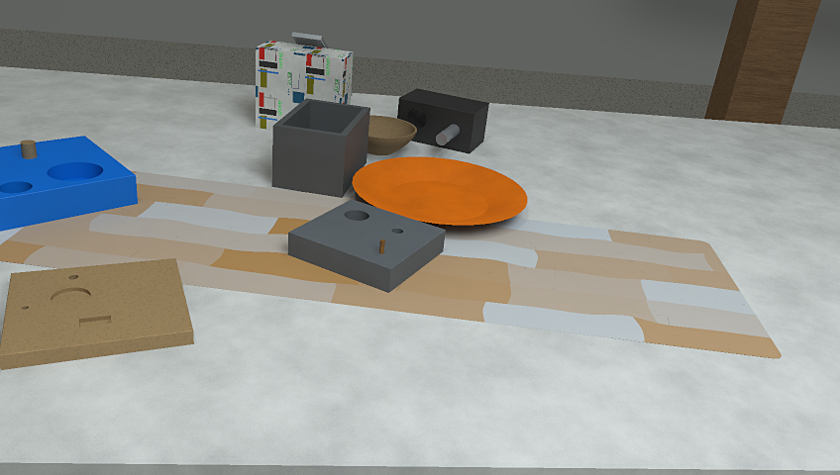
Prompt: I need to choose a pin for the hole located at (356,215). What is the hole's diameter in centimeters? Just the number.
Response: 2.5

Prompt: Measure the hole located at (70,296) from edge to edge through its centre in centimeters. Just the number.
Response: 2.8

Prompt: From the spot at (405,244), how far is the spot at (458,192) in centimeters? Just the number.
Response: 20.1

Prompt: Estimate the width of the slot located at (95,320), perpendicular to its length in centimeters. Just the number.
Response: 1.1

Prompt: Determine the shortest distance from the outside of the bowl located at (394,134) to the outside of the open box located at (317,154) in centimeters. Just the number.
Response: 0.5

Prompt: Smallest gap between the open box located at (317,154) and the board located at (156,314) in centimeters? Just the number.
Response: 21.1

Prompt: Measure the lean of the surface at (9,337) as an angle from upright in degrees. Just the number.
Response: 90

